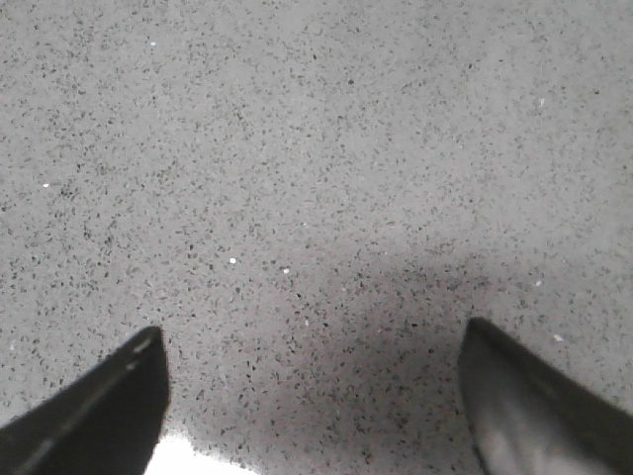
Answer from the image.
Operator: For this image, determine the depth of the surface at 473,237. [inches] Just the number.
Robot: 10.3
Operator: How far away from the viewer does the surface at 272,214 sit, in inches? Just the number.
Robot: 10.2
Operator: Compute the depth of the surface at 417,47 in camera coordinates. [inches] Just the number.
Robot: 11.7
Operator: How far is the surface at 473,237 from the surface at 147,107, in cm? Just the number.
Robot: 19.4
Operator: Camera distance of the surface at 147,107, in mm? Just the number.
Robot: 275
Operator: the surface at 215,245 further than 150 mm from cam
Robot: yep
